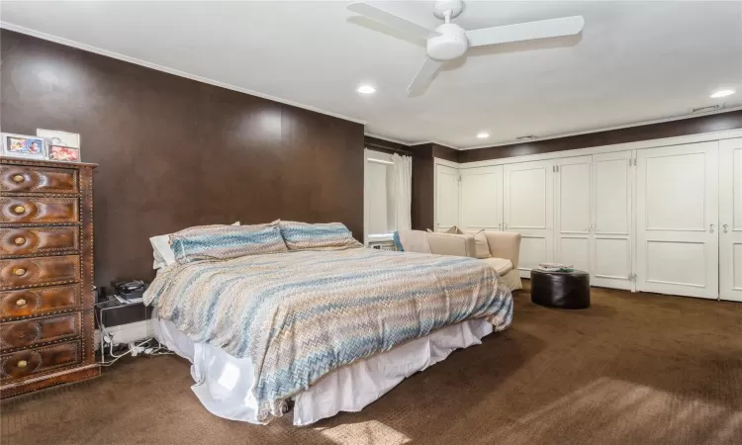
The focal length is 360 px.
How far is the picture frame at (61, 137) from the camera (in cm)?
259.4
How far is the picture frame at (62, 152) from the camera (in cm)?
251.6
